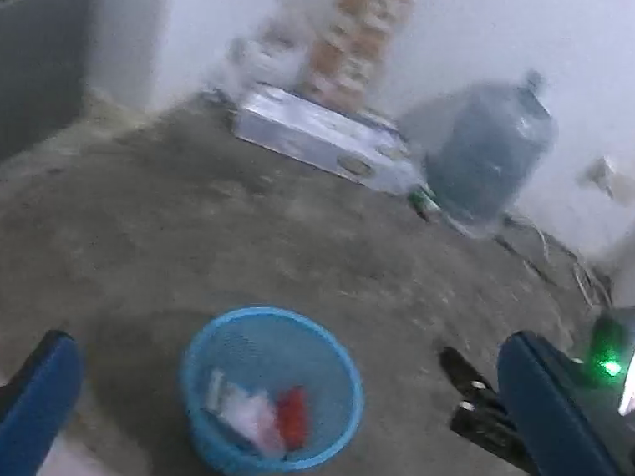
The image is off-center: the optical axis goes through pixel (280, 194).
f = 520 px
Give the 3D coordinates of the green light relative to the camera origin, in centimeters, with the axis convention x right, y down, z forward.
(15.6, 8.1, 19.9)
